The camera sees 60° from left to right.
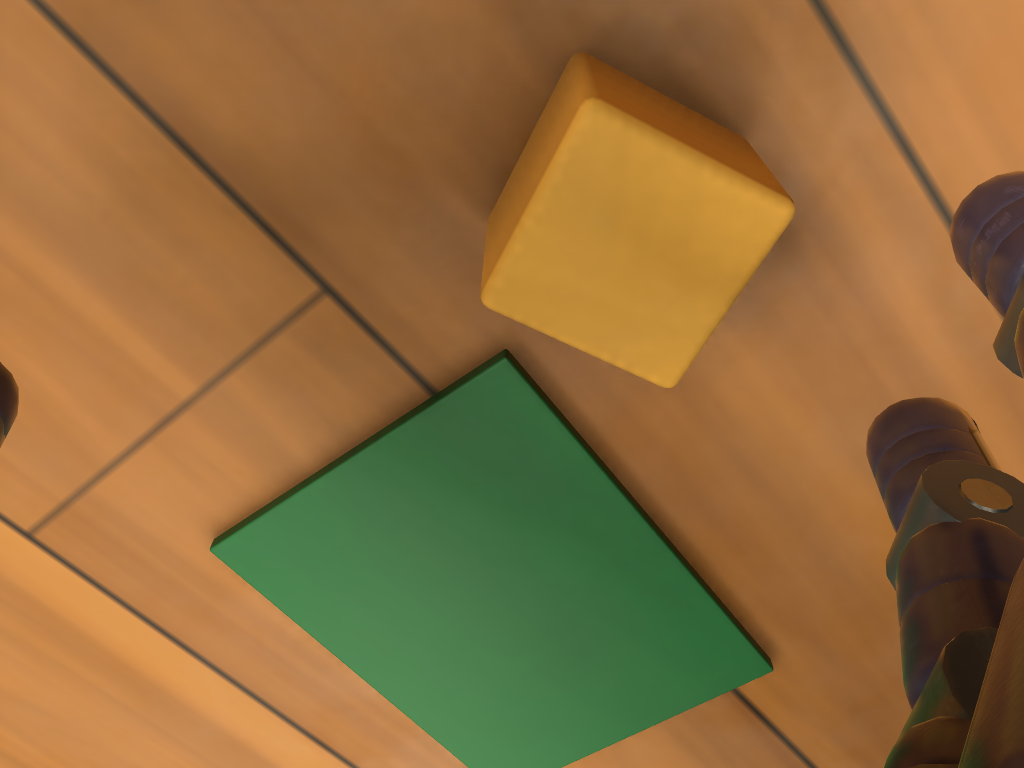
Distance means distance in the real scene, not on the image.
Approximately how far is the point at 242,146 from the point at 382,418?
87 mm

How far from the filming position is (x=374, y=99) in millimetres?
219

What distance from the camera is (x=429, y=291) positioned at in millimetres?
245

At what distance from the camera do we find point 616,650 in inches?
12.09

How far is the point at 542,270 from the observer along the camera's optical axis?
7.38 inches

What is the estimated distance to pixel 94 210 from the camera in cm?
23.4

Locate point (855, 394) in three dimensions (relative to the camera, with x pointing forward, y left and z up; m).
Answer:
(0.260, -0.100, -0.003)

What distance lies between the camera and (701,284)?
0.189 metres

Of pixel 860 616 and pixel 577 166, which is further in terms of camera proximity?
pixel 860 616

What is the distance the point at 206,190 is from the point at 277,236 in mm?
21

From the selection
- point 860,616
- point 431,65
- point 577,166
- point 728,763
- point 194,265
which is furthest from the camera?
point 728,763

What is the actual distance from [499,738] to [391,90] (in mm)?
234

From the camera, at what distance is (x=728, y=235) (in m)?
0.183

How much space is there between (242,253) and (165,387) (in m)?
0.051

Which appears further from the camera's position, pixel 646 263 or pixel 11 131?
pixel 11 131

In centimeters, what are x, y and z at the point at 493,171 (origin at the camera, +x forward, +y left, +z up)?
(22.8, 0.5, 5.4)

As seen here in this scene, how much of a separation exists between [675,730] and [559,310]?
0.212m

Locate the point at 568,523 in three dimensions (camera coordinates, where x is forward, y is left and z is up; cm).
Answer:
(27.9, -1.8, -4.4)

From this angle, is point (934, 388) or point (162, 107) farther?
point (934, 388)

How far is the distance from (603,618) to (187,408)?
150 millimetres

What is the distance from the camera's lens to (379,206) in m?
0.233

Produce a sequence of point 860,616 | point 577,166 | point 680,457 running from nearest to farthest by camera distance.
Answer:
point 577,166
point 680,457
point 860,616

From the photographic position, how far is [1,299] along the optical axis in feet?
0.814
